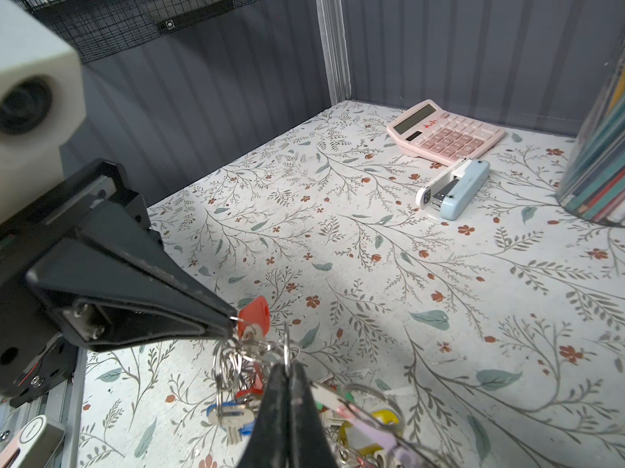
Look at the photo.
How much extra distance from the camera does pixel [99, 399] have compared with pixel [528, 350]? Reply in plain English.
Pixel [99, 399] sits 3.9 centimetres further back.
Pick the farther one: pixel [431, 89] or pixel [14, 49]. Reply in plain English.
That's pixel [431, 89].
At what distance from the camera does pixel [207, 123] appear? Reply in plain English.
It's roughly 63.3 centimetres from the lens.
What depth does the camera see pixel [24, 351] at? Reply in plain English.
About 10.3 centimetres.
